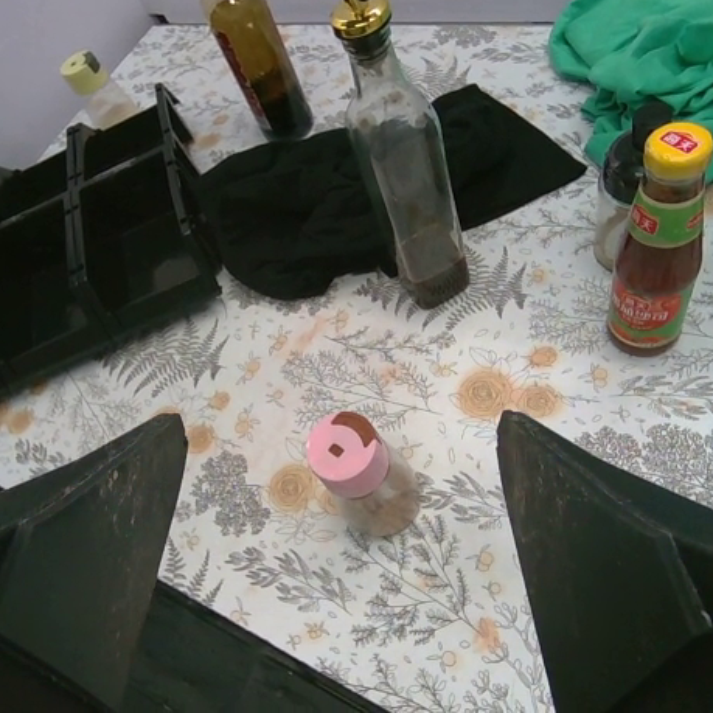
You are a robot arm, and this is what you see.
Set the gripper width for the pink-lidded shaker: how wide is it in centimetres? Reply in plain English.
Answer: The breadth of the pink-lidded shaker is about 4.9 cm.
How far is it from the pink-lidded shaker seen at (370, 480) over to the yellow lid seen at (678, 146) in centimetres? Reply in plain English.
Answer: The distance of the pink-lidded shaker seen at (370, 480) from the yellow lid seen at (678, 146) is about 25.5 cm.
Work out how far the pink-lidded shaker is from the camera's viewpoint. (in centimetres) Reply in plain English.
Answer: Seen from the camera, the pink-lidded shaker lies at a depth of 38.0 cm.
